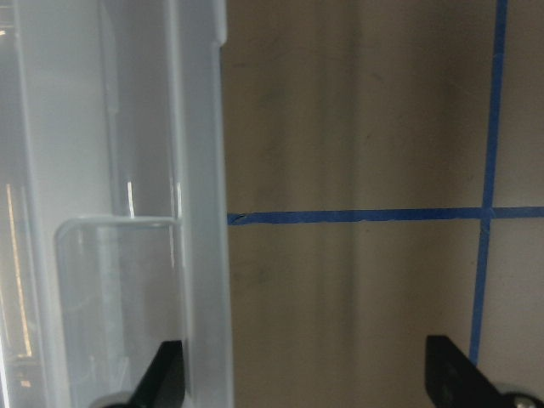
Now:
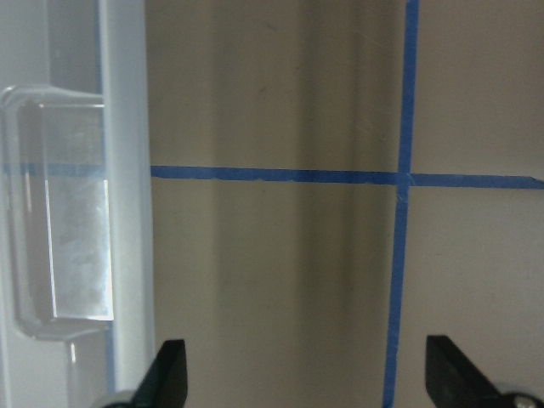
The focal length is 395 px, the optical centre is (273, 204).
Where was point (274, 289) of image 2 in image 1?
[375, 320]
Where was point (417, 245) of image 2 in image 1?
[496, 270]
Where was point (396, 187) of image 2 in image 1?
[480, 220]
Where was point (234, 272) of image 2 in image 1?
[339, 308]
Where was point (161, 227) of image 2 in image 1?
[270, 271]
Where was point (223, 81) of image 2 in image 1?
[332, 128]
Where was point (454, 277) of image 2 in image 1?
[524, 295]
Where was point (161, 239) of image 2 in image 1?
[270, 282]
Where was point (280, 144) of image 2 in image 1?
[382, 186]
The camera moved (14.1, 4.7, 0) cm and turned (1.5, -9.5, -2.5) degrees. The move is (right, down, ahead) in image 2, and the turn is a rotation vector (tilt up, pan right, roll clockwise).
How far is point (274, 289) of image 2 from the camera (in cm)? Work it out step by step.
Match in image 1: (375, 320)
Lens distortion: small
Corrected for the turn = (375, 320) rotated by (-1.5, 9.5, 2.5) degrees = (444, 345)
Disparity in x = 444 - 274 = 170 px
Pixels from centre = 444 - 273 = 171 px
Depth = (focal length · move right - pixels from centre · move ahead) / disparity = (395 · 14.1 - 171 · 0) / 170 = (5569.5 - 0) / 170 = 5569.5 / 170 = 32.8 cm
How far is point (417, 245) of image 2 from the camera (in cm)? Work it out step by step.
Match in image 1: (496, 270)
Lens distortion: small
Corrected for the turn = (496, 270) rotated by (-1.5, 9.5, 2.5) degrees = (590, 302)
Disparity in x = 590 - 417 = 173 px
Pixels from centre = 590 - 273 = 317 px
Depth = (focal length · move right - pixels from centre · move ahead) / disparity = (395 · 14.1 - 317 · 0) / 173 = (5569.5 - 0) / 173 = 5569.5 / 173 = 32.2 cm
